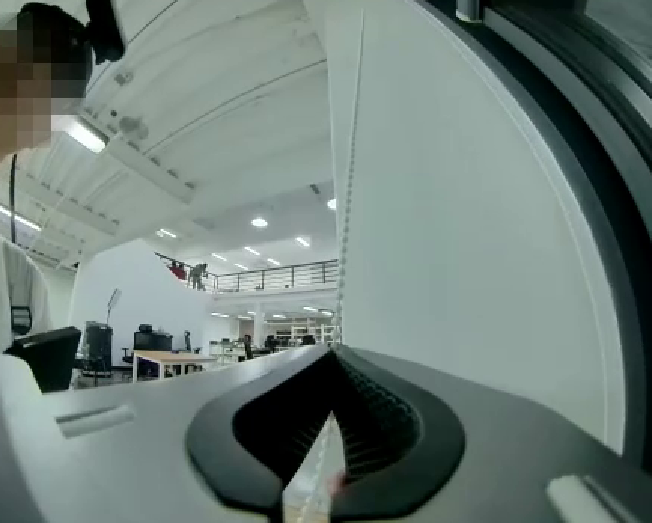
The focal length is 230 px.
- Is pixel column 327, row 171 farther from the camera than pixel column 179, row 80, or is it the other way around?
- pixel column 327, row 171
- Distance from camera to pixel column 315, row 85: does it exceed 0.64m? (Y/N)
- Y
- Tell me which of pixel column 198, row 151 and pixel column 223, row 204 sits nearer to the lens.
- pixel column 198, row 151
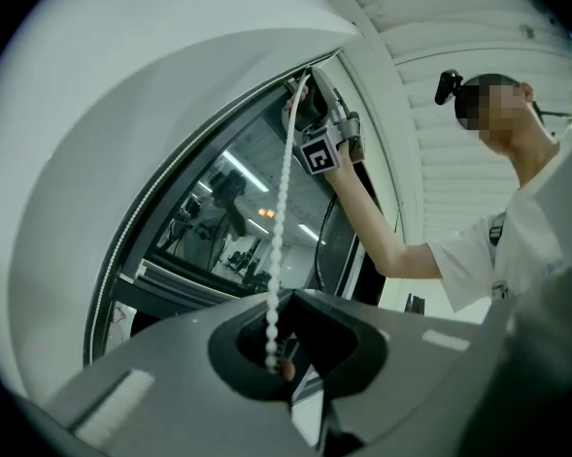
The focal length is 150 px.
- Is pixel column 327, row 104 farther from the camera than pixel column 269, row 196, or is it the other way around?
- pixel column 269, row 196
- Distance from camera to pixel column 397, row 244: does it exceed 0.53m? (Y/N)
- N
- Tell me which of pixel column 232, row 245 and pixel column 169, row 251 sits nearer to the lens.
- pixel column 169, row 251
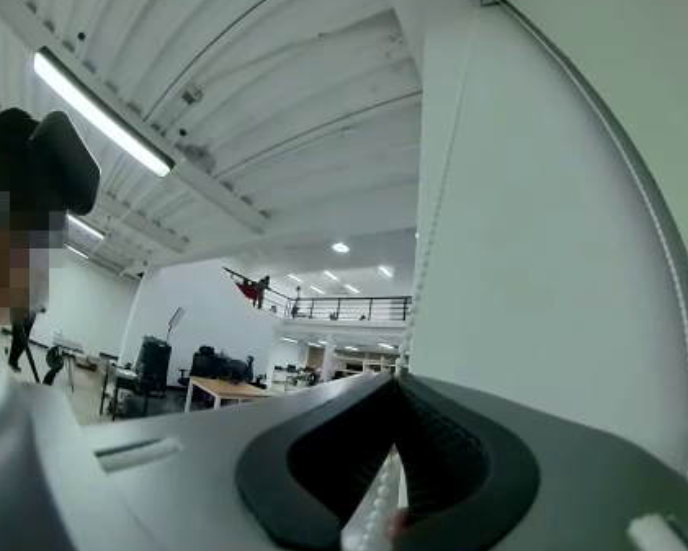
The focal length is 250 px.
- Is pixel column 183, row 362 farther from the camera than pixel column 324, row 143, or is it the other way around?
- pixel column 183, row 362
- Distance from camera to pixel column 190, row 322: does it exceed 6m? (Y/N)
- N
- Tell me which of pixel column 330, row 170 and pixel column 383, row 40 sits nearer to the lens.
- pixel column 383, row 40
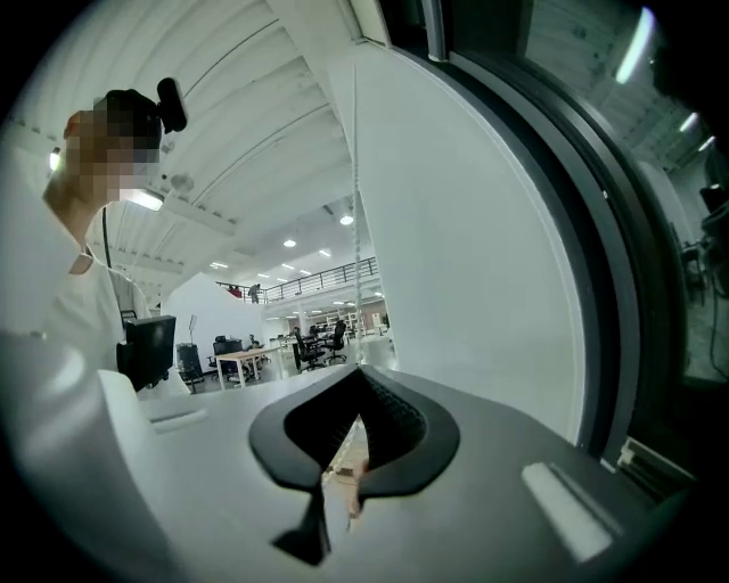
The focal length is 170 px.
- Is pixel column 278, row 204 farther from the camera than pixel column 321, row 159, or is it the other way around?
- pixel column 278, row 204
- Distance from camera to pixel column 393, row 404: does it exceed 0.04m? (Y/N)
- Y
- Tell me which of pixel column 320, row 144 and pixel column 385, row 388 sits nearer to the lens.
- pixel column 385, row 388
